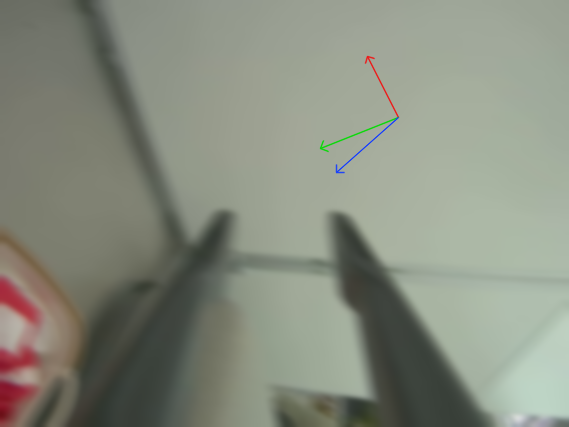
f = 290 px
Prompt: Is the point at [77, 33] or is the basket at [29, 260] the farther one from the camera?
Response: the point at [77, 33]

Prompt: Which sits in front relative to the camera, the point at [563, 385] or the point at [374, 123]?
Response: the point at [374, 123]

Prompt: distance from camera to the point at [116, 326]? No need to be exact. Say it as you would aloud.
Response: six hundred fifty-three millimetres

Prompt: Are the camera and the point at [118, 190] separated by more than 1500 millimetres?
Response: no

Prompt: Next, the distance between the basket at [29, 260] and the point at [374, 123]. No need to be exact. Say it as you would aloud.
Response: six hundred forty-two millimetres

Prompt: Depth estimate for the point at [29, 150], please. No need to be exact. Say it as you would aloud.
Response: four hundred eighty-eight millimetres

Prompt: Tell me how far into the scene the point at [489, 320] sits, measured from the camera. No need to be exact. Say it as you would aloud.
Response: nine hundred thirteen millimetres

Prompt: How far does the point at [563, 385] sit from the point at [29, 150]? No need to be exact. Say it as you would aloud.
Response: one thousand eight hundred fifty-seven millimetres

